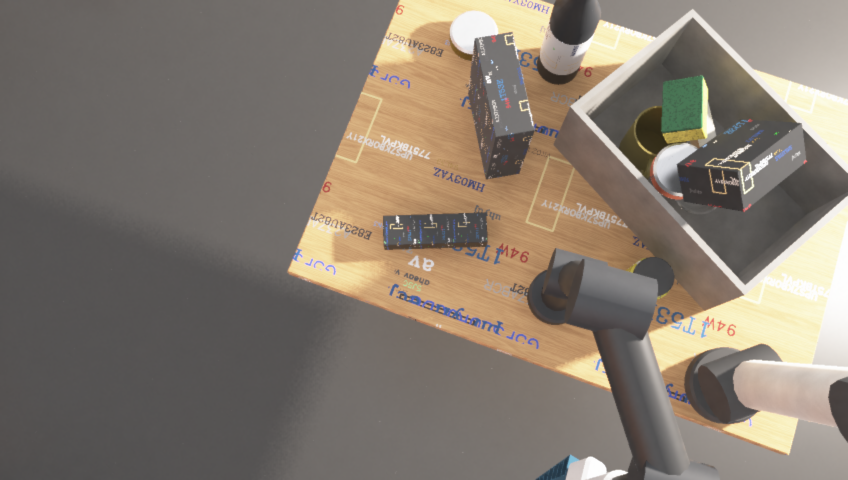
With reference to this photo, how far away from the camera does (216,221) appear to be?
2099 mm

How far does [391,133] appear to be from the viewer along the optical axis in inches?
53.59

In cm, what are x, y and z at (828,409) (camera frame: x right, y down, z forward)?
(45.8, 19.2, 87.4)

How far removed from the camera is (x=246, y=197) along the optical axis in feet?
6.935

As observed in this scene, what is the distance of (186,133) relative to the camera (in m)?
2.158

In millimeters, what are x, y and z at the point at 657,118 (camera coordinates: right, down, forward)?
(393, -204, 1298)

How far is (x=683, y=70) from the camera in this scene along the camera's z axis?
4.395ft

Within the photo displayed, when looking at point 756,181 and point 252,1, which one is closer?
point 756,181

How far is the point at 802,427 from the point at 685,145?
3.716 ft

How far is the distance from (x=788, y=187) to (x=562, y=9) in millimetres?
502

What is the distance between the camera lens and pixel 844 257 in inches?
81.16

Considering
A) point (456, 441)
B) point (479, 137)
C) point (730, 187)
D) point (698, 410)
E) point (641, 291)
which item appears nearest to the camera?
point (641, 291)

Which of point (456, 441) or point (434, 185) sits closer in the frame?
point (434, 185)

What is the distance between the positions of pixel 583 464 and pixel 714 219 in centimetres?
58.0

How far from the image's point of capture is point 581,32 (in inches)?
47.07

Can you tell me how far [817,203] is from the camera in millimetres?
1273

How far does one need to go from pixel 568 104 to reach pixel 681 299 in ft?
1.281
